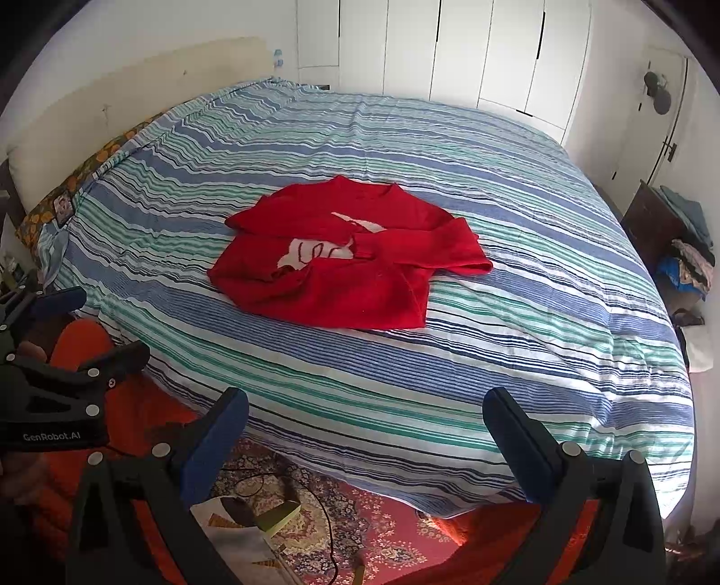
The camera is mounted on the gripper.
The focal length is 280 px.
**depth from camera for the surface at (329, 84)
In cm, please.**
166.4cm

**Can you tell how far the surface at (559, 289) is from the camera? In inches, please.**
15.7in

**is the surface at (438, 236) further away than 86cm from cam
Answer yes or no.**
no

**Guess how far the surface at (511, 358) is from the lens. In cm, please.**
32.0cm

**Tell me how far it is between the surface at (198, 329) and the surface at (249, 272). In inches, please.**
4.5in

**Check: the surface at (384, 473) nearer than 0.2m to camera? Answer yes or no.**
no

